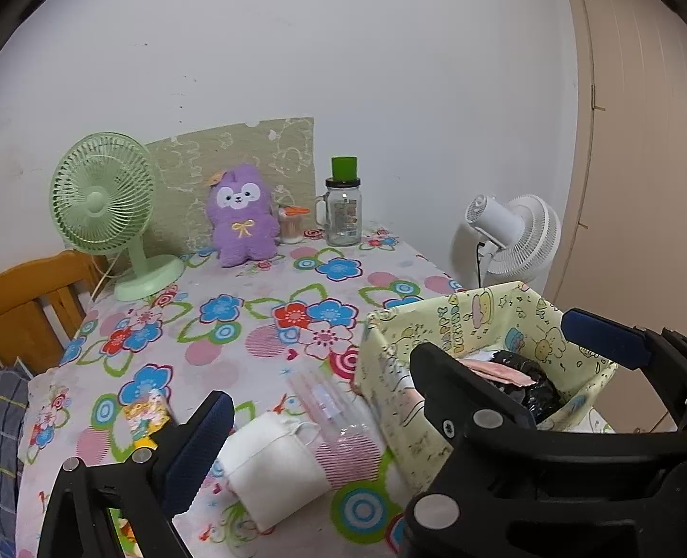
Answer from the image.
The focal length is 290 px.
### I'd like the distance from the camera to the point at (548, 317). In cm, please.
24.8 cm.

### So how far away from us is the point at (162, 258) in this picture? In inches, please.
22.6 in.

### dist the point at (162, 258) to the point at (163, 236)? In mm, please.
76 mm.

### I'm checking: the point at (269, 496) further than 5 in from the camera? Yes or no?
Yes.

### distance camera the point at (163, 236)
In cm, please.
61.3 cm.

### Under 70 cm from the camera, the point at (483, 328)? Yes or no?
Yes.

